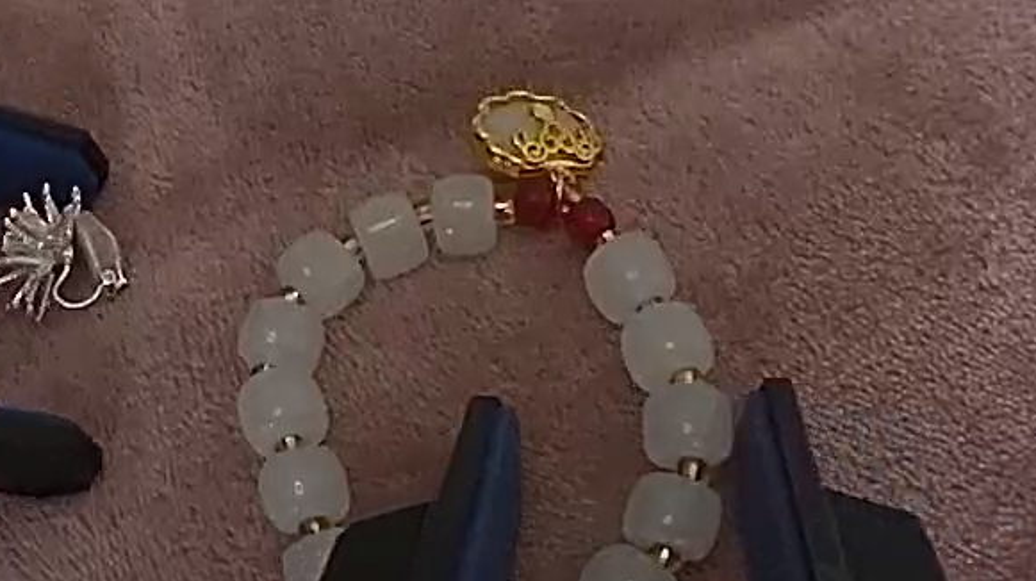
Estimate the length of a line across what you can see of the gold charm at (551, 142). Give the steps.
True span ≈ 1.9 cm
Endpoints: (469, 123), (601, 154)
Span in the image = √((601 - 469)² + (154 - 123)²) = 136 px
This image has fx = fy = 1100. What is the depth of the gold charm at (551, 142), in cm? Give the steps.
Depth = focal length × true span / span in the image = 1100 × 1.9 / 136 = 15.4 cm
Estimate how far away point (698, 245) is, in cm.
13.8
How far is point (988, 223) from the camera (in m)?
0.138
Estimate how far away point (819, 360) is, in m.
0.127
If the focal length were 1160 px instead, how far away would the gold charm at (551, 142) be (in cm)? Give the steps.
Depth = focal length × true span / span in the image = 1160 × 1.9 / 136 = 16.2 cm
